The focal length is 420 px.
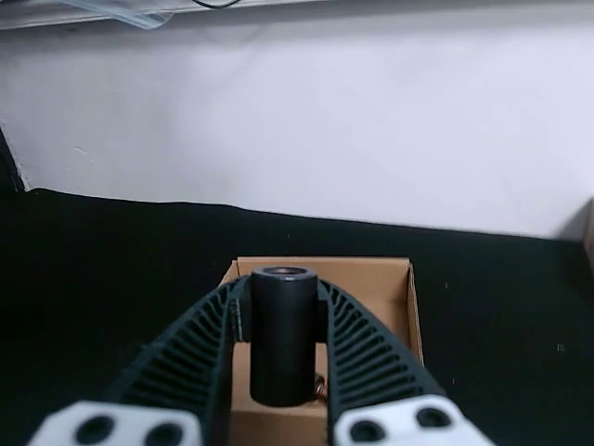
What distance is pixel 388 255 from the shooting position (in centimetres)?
44.5

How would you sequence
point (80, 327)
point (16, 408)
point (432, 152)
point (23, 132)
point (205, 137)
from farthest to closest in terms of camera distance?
point (23, 132) > point (205, 137) > point (432, 152) > point (80, 327) > point (16, 408)

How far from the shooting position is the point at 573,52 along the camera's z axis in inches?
14.50

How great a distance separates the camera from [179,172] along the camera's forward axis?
22.67 inches

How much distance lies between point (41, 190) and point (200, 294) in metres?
0.484

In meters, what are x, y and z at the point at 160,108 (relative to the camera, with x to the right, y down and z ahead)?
(-0.189, -0.147, 0.538)

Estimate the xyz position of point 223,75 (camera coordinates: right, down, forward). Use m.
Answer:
(-0.098, -0.171, 0.487)

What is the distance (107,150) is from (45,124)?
0.108m

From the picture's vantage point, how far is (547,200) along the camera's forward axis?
0.437m

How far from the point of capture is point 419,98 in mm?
429

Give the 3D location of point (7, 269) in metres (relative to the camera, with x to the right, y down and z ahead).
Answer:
(-0.346, 0.054, 0.484)

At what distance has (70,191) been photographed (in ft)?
2.183

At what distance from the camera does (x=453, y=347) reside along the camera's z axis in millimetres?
319

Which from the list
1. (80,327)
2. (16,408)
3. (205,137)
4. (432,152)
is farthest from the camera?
(205,137)

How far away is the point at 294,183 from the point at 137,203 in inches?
10.28

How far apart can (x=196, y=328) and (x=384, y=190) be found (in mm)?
409

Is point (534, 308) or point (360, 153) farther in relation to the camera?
point (360, 153)

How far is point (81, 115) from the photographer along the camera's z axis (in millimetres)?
586

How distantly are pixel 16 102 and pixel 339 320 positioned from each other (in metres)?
0.696

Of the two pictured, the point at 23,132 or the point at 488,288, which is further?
the point at 23,132

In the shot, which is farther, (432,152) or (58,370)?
(432,152)

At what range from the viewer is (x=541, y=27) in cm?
36.7

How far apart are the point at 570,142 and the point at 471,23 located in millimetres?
148
